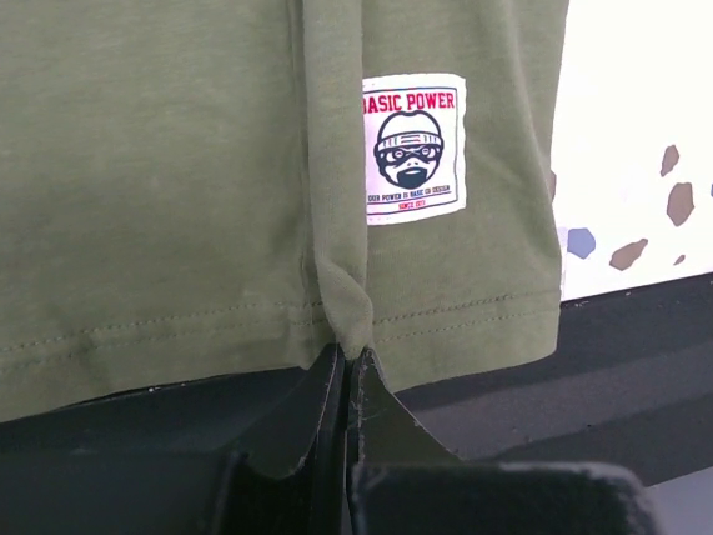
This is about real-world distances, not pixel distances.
As the crow flies, point (556, 141) to point (525, 88) is 27 mm.
The depth of point (340, 91) is 143 mm.
The distance between the lens and point (412, 131) is 155 mm.
Point (412, 131) and point (340, 91) sit about 27 mm from each other.
Measured from the camera, point (438, 223) is 165 mm away.
Relative to the camera, point (525, 88) sits at a depth of 161 mm.
In this photo, of point (115, 70) and point (556, 141), the more distant one is point (556, 141).
The estimated depth of point (704, 521) from the camera is 266 mm.
